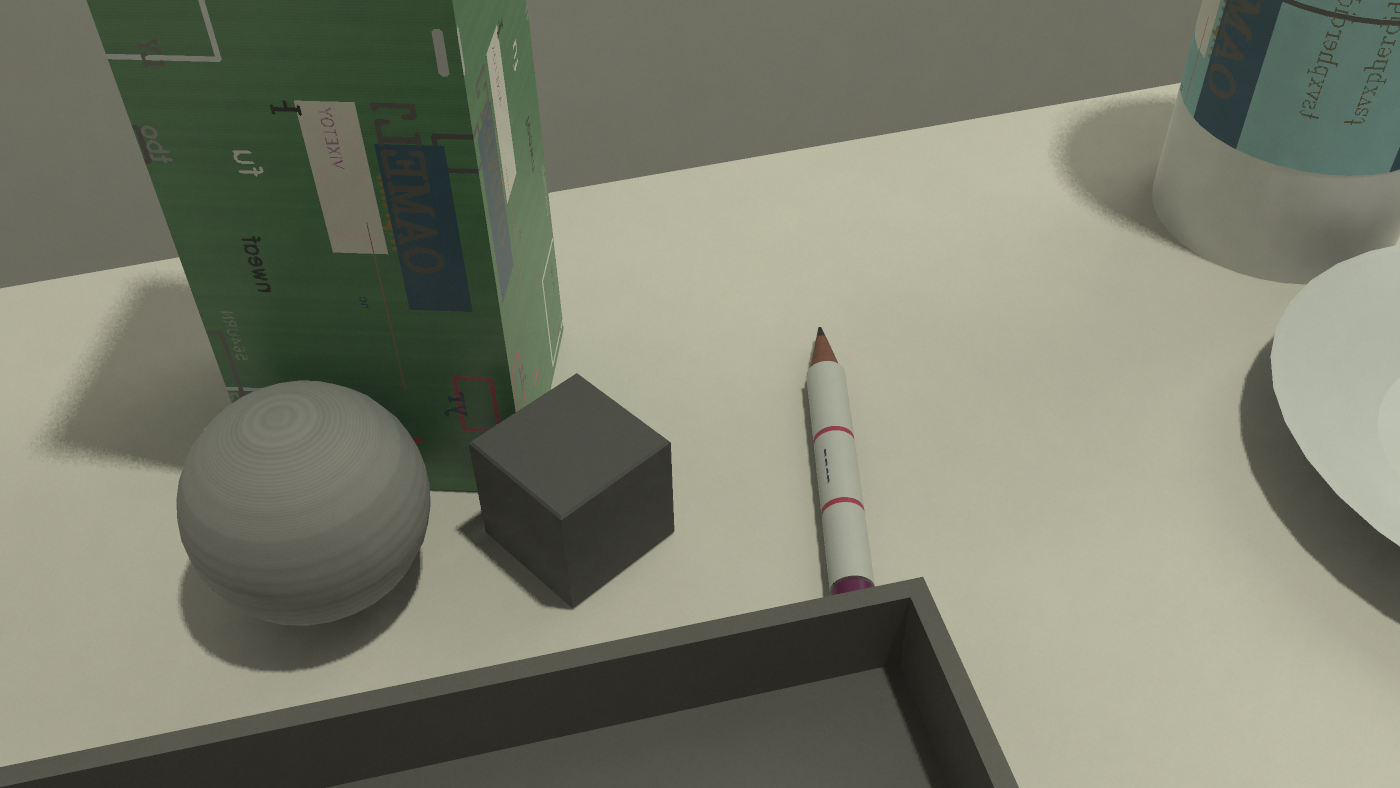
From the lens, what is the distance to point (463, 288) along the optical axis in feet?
0.999

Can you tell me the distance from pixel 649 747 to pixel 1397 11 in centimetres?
26.5

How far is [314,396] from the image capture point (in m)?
0.302

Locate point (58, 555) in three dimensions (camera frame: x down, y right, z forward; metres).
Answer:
(0.041, -0.162, 0.341)

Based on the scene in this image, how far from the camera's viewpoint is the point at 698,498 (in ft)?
1.154

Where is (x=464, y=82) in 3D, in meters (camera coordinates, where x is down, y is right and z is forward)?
(-0.062, -0.047, 0.267)

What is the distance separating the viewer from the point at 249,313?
31.5cm

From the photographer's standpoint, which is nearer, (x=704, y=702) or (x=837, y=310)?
(x=704, y=702)

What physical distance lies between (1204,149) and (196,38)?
0.937 feet

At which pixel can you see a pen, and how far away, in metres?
[838, 473], 0.343 metres

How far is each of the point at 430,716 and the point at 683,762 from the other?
0.056m

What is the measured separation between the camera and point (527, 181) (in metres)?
0.335

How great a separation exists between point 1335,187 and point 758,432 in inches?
7.11

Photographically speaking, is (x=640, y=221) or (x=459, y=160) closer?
(x=459, y=160)

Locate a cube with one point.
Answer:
(574, 487)

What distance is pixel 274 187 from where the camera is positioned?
28.8cm

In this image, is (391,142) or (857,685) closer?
(391,142)

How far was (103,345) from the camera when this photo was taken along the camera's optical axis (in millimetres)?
398

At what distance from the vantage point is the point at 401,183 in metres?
0.285
